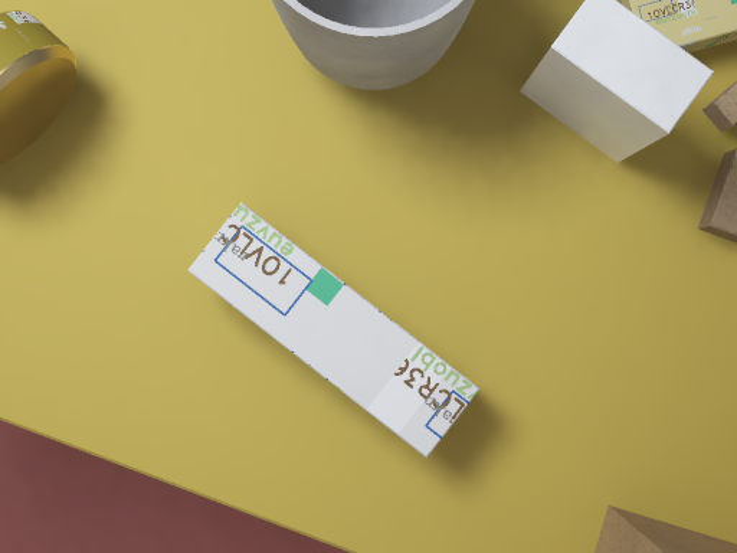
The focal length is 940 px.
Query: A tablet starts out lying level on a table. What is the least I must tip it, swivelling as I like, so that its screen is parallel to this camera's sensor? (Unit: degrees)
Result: 2
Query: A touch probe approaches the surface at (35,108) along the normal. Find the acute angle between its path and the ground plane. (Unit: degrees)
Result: 0
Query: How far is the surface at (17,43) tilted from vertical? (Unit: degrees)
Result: 49
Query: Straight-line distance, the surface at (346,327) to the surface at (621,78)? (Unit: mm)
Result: 178
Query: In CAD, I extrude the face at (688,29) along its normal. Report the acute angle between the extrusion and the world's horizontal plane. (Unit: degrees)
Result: 90
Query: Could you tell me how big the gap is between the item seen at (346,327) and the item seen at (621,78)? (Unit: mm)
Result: 145
